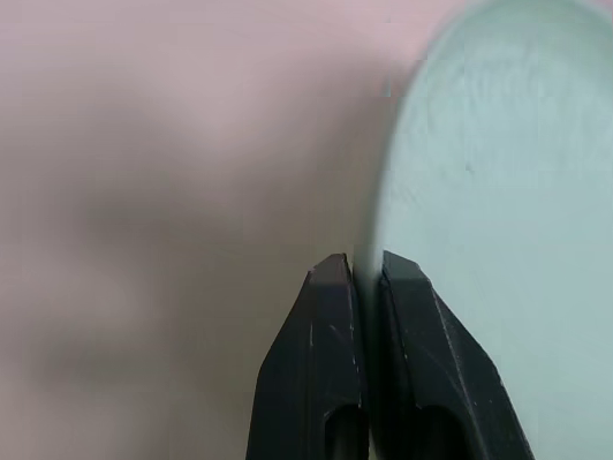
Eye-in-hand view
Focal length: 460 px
depth of point 505,405
(Unit: metres)
Answer:
Roughly 0.063 meters.
Can you measure point 577,107 to point 520,25, in metres?
Answer:
Looks like 0.040 meters.
Tell me the distance from the viewpoint to point 483,100. (Unit: metres)
Answer:
0.141 meters from the camera.
Relative to the camera, is point 520,25 nearer than point 6,415?
Answer:
nope
Distance of point 37,383 from the lens, in metres?
Answer:
Point 37,383 sits about 0.108 meters away.
camera to point 608,174 distance pls
(Unit: metres)
Answer:
Looks like 0.173 meters.
